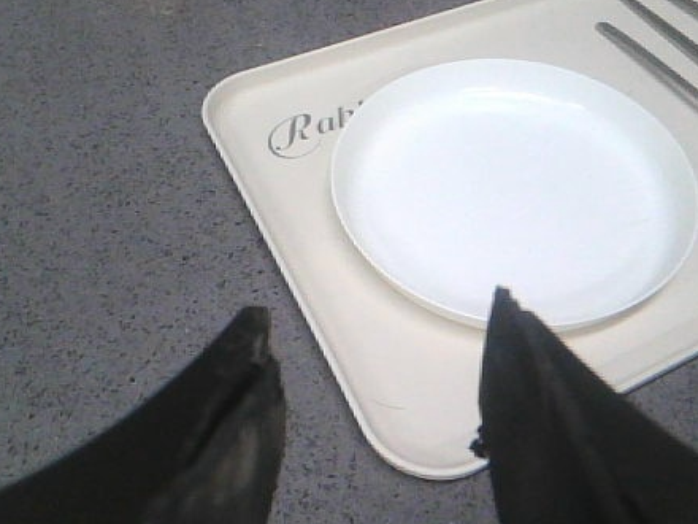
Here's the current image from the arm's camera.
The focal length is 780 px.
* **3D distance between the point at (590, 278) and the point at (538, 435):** 11.2 inches.
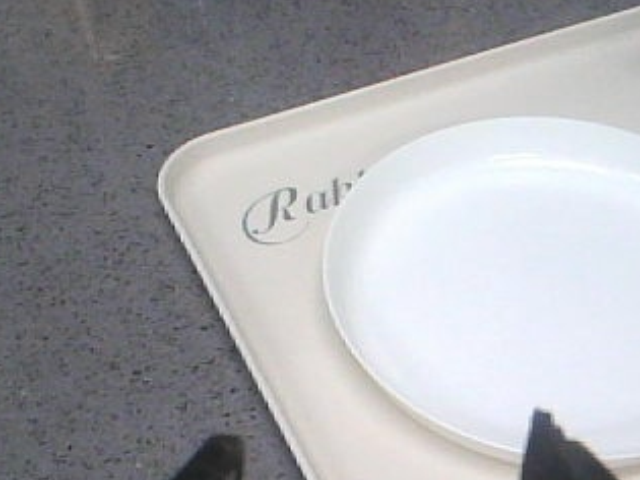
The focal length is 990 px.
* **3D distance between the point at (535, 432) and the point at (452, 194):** 12.5 inches.
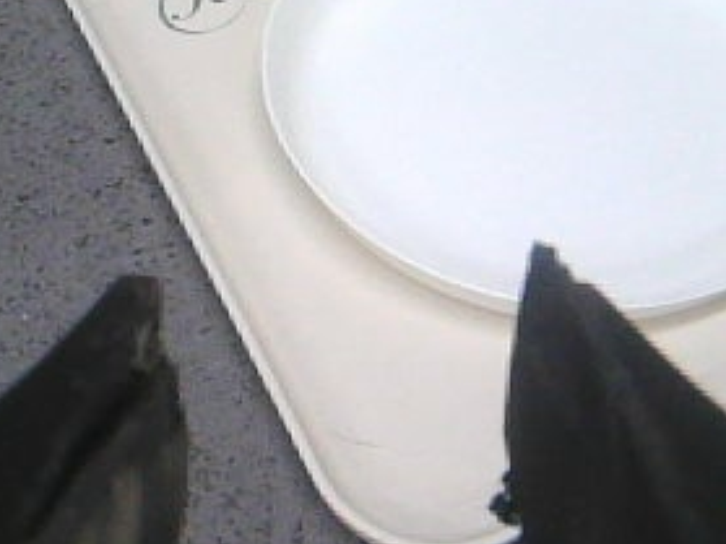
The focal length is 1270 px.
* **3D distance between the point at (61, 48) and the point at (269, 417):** 6.0 inches.
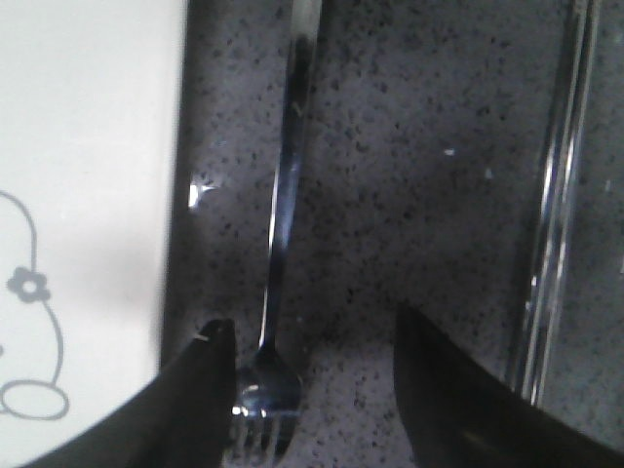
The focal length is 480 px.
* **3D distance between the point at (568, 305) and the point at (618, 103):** 2.6 inches.
